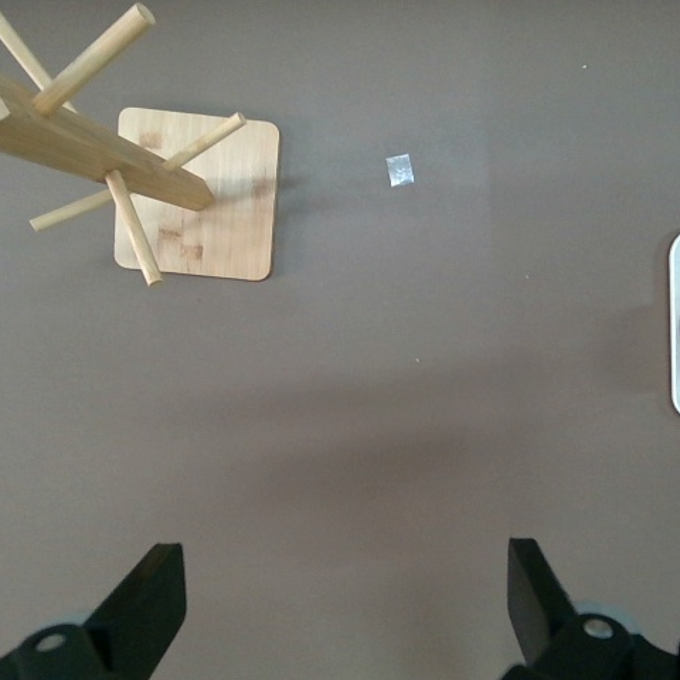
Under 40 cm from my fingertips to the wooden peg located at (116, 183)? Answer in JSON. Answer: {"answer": true}
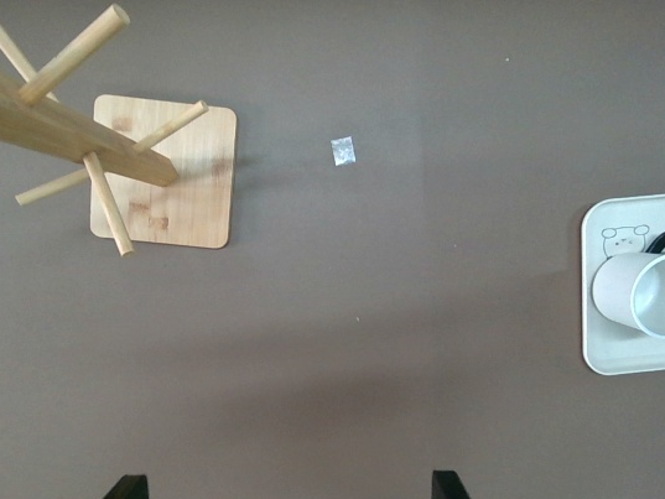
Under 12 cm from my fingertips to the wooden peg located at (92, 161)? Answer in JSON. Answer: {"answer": false}
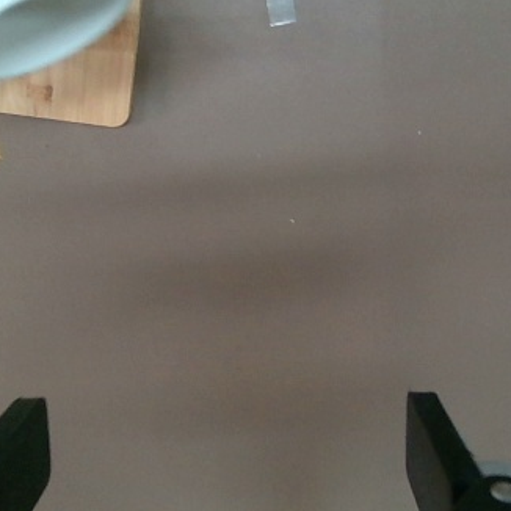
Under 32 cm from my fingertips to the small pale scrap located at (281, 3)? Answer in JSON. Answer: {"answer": false}
